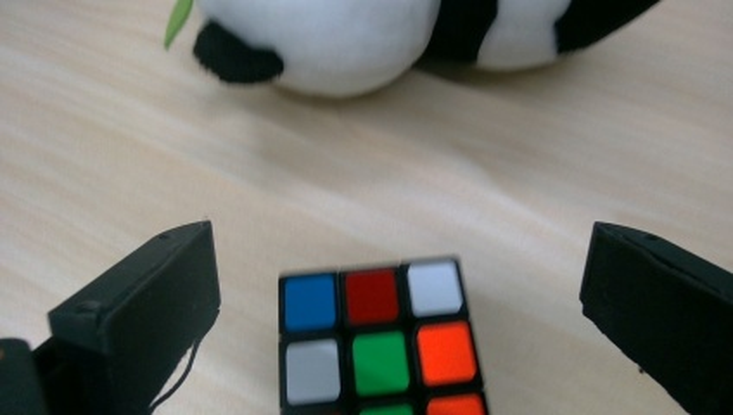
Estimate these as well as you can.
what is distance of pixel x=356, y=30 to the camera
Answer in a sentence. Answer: The distance from the camera to pixel x=356, y=30 is 15.0 centimeters.
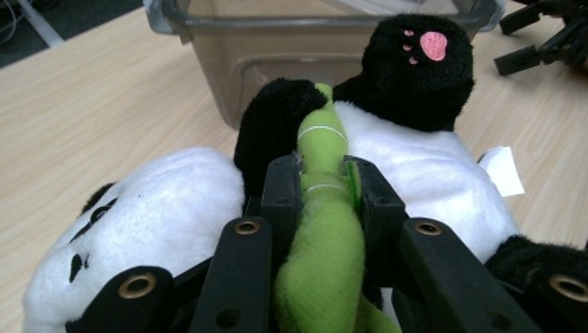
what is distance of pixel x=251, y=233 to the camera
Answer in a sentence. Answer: The distance from the camera to pixel x=251, y=233 is 7.0 centimeters.
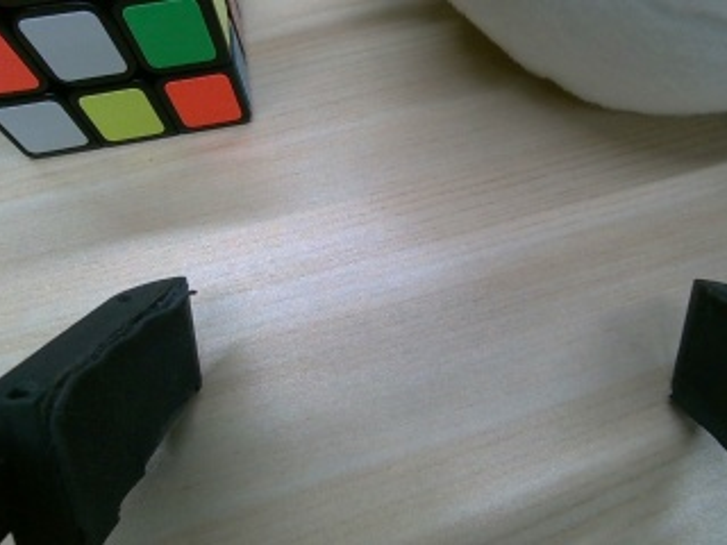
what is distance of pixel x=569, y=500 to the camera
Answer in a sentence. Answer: The distance from the camera to pixel x=569, y=500 is 8.7 centimeters.
